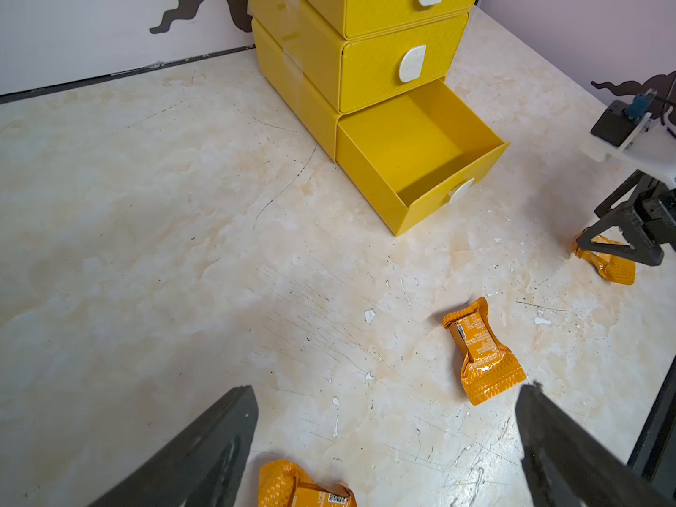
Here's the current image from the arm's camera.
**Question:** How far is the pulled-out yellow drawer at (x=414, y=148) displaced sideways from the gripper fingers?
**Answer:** It comes to 5.2 cm to the right.

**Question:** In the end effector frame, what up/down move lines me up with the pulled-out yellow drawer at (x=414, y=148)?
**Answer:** 1.5 cm up in the tool frame.

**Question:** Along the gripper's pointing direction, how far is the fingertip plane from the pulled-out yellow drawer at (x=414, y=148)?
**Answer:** Around 36.9 cm forward.

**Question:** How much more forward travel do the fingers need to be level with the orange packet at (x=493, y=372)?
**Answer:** Still 13.3 cm.

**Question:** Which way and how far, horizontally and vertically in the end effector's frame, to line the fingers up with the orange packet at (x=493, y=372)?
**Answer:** You'd move 11.2 cm to the right and 14.5 cm down.

